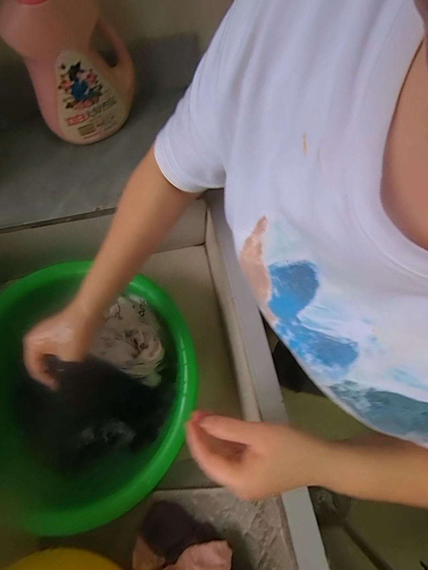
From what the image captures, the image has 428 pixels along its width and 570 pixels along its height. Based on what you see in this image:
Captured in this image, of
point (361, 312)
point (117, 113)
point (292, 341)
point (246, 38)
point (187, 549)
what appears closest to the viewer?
point (246, 38)

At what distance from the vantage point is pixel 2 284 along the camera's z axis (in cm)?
62.4

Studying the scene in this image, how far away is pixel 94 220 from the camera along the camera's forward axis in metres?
0.478

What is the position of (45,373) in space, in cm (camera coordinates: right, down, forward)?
(-20.8, 10.8, 37.0)

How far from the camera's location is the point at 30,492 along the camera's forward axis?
0.451 metres

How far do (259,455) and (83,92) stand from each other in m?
0.486

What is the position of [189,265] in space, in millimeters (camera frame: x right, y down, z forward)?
(-57, -48, 679)

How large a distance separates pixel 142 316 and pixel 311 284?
32.8 cm

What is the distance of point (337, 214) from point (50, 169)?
46.2 centimetres

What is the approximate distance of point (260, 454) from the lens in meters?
0.284

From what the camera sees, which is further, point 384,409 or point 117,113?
point 117,113

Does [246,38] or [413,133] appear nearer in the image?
[413,133]

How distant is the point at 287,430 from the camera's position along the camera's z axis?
0.291m

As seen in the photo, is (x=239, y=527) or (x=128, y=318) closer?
(x=239, y=527)

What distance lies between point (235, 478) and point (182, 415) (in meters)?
0.187

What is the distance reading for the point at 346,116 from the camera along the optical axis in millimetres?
162

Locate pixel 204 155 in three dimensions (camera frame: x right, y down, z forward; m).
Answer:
(-0.009, -0.124, 0.278)

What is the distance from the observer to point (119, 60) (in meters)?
0.418

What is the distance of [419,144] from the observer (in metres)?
0.141

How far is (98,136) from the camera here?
0.464 metres

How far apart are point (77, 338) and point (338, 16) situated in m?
0.362

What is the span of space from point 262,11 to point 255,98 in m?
0.047

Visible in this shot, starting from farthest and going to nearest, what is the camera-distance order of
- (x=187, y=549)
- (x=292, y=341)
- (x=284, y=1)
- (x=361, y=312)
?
1. (x=187, y=549)
2. (x=292, y=341)
3. (x=361, y=312)
4. (x=284, y=1)
